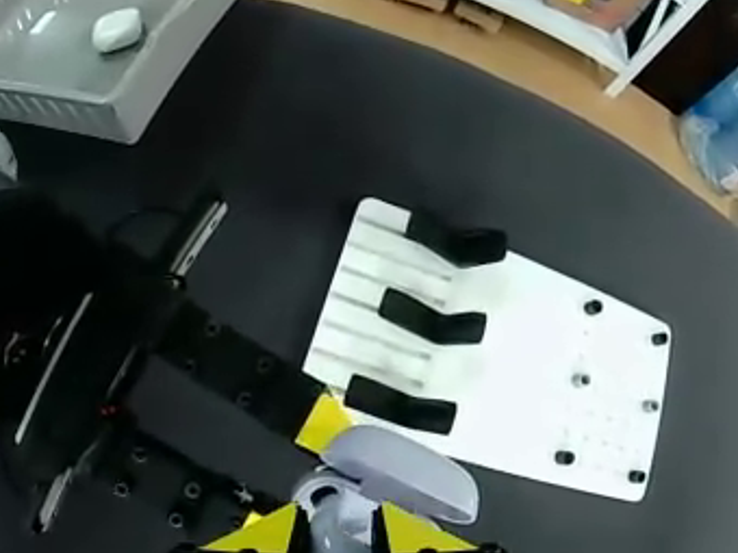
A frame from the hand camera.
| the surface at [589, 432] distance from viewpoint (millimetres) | 310 |
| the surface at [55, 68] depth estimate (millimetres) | 344 |
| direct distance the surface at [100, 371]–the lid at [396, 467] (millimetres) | 93 |
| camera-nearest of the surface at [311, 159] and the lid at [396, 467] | lid at [396, 467] |
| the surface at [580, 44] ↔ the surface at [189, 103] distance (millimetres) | 1543 |
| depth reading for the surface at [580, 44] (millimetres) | 1379 |
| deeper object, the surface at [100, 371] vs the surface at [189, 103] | surface at [189, 103] |
